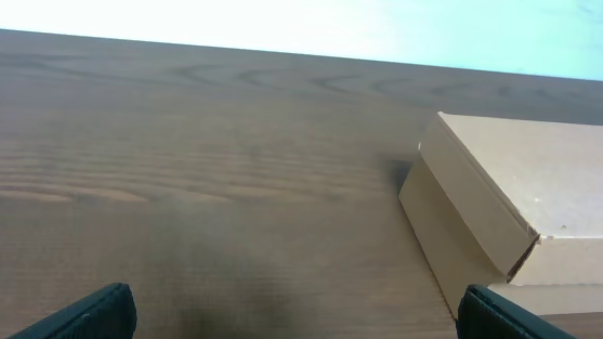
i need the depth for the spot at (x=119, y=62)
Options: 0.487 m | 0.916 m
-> 0.487 m
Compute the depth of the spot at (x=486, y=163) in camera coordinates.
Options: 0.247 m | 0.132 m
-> 0.247 m
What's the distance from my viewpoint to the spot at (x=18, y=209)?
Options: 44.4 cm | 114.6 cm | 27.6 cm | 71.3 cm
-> 27.6 cm
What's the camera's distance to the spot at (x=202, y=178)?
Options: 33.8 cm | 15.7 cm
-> 33.8 cm
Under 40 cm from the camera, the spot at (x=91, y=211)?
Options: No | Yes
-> Yes
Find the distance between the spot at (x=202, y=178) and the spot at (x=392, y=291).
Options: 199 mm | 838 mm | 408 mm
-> 199 mm
